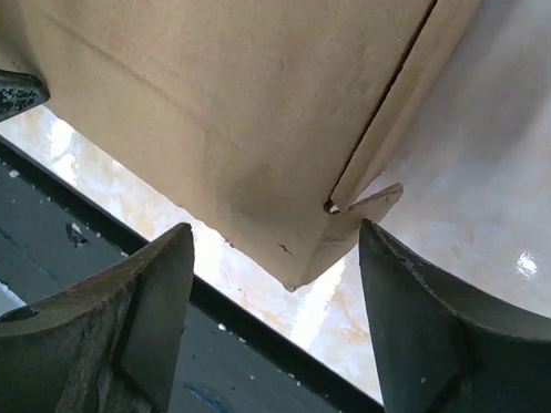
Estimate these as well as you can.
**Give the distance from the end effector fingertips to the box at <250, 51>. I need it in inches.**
about 2.4 in

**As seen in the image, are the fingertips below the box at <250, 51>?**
yes

